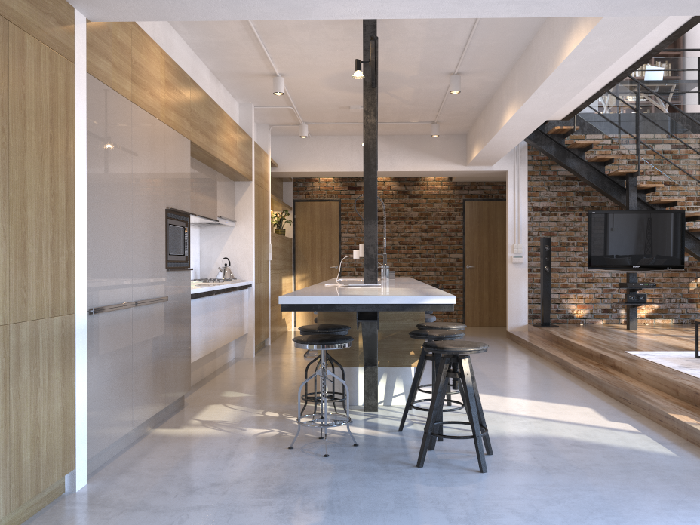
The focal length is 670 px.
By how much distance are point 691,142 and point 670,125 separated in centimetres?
33

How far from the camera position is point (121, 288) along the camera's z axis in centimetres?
370

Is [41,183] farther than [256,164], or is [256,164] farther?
[256,164]

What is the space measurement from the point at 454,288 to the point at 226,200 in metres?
5.13

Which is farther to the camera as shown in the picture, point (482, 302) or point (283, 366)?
point (482, 302)

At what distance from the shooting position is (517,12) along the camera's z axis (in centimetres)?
317

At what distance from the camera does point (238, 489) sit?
3.16 metres

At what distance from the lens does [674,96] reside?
9357 mm

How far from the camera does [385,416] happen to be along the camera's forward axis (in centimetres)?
464

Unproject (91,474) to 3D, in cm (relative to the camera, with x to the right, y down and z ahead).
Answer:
(-130, 107, 339)

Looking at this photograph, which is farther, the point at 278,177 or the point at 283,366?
the point at 278,177

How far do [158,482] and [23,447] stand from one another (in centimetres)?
77

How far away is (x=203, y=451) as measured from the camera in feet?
12.4

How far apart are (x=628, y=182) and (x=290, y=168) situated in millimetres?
4534

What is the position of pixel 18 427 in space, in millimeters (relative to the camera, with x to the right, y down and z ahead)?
(-1295, 644, 2640)

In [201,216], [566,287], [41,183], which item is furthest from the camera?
[566,287]

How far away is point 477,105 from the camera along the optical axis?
25.0 ft

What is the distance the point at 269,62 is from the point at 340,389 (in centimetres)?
300

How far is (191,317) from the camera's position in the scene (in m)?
5.25

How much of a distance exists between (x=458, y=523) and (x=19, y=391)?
1.82 m

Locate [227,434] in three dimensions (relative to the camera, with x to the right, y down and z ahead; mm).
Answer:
(-762, 1068, 4178)

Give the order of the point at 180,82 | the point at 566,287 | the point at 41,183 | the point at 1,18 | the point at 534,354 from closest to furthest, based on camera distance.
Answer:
the point at 1,18 → the point at 41,183 → the point at 180,82 → the point at 534,354 → the point at 566,287

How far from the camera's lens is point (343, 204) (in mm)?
11199
